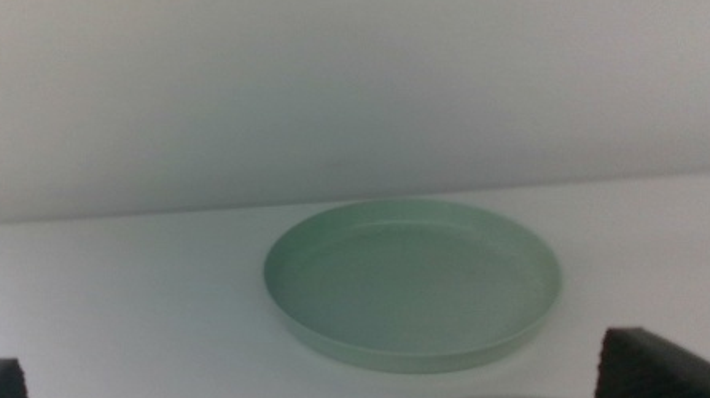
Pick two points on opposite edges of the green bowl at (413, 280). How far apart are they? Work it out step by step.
Real size ≈ 18.9 cm
Edges: (266, 286), (561, 286)
Size in pixels = 561 − 266 = 295 px
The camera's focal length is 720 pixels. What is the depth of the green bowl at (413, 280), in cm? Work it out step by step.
Distance from the camera = focal length × real size ÷ size in pixels = 720 × 18.9 ÷ 295 = 46.1 cm
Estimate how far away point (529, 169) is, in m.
0.64
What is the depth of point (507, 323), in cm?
44.0
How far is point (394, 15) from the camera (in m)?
0.57
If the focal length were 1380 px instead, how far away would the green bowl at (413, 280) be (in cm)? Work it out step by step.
Distance from the camera = focal length × real size ÷ size in pixels = 1380 × 18.9 ÷ 295 = 88.4 cm
